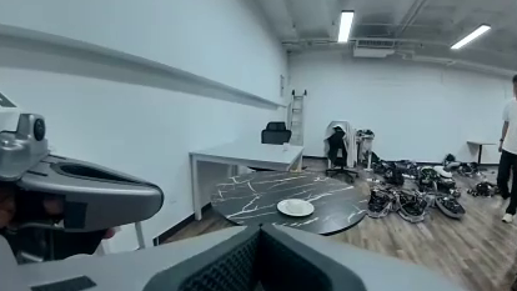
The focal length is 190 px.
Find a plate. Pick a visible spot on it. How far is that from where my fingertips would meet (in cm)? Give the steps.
Where the fingertips would meet: pixel (252, 216), depth ≈ 10.7 cm
Plate: pixel (296, 207), depth ≈ 74.4 cm
Forward = object depth - fingertip depth = 74.4 - 10.7 = 63.7 cm
Right of the fingertips ≈ 14.3 cm
Down from the fingertips ≈ 28.2 cm
Distance = √(forward² + right² + down²) = √(63.7² + 14.3² + 28.2²) = 71.1 cm
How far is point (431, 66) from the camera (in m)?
3.892
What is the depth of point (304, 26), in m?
4.005
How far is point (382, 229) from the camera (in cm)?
162.9
